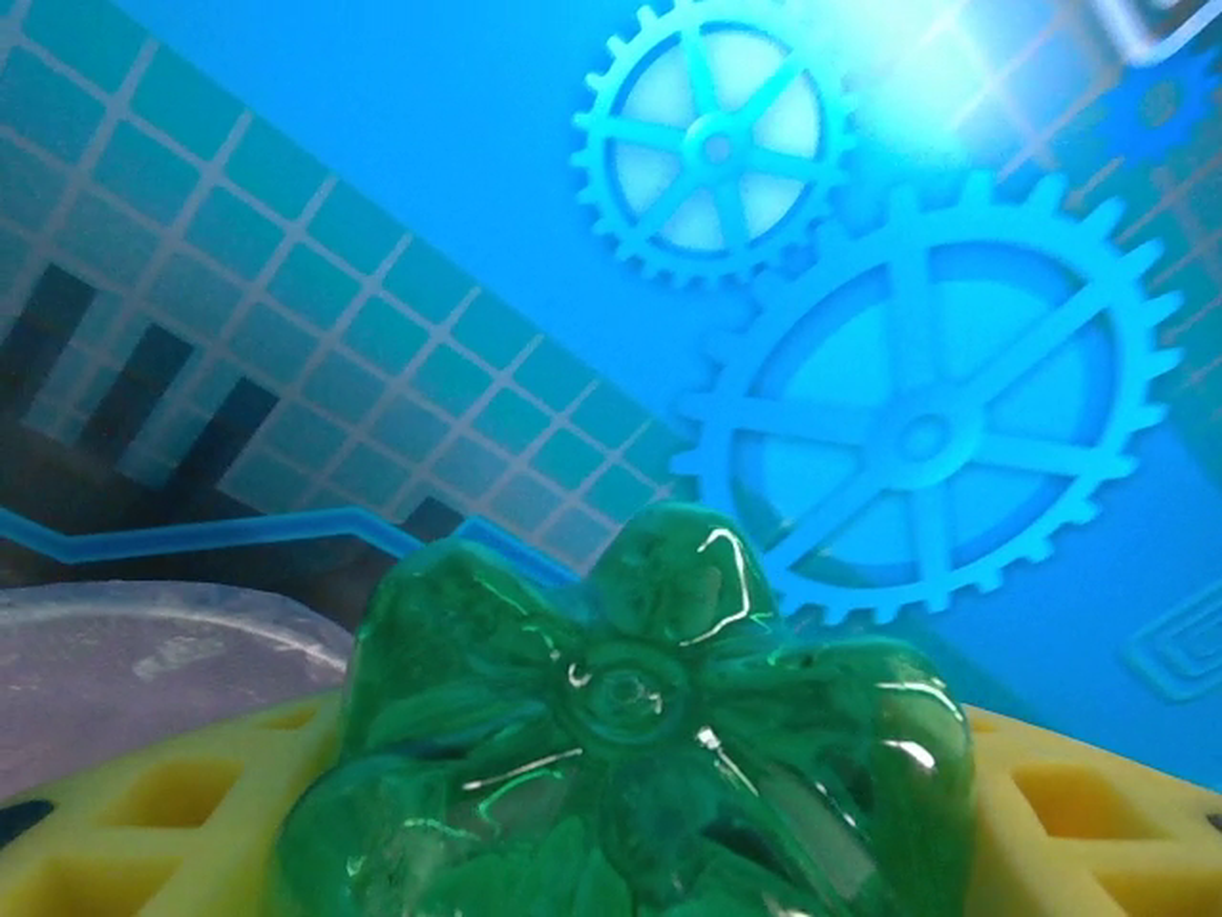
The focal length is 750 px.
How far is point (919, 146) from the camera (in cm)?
33.2
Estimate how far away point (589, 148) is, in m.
0.316
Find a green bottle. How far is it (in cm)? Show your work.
Pixel: (613, 746)
Opposite edges: (344, 710), (959, 710)
Size in pixels = 959 − 344 = 615 px
Physical size ≈ 5.9 cm
Distance = focal length × physical size ÷ size in pixels = 750 × 5.9 ÷ 615 = 7.2 cm
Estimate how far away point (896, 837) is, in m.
0.066
